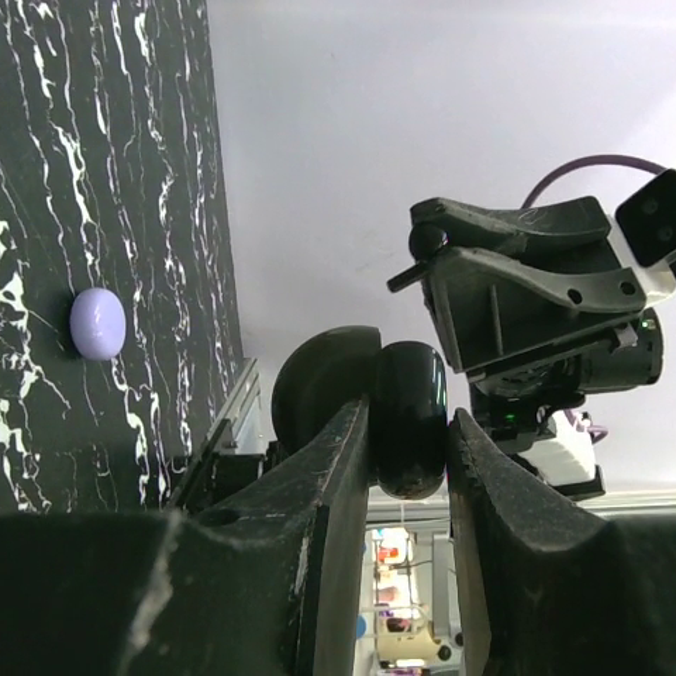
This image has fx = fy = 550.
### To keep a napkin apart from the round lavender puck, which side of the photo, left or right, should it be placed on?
right

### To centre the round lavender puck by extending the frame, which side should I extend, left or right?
left

